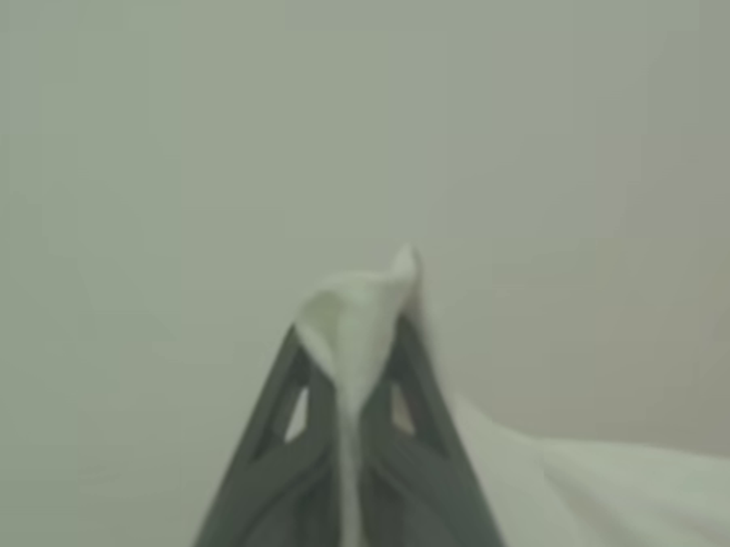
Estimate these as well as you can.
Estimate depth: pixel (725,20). Pixel (725,20) sits about 0.280 m away.
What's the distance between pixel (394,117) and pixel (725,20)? About 0.125 m.
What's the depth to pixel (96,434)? About 0.281 m.
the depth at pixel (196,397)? Approximately 0.282 m.
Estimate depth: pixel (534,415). Pixel (534,415) sits about 0.286 m away.
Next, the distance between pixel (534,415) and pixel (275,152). Around 0.132 m, point to point.
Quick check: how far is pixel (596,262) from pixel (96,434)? Around 0.188 m, point to point.
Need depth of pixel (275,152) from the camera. Roughly 0.278 m.
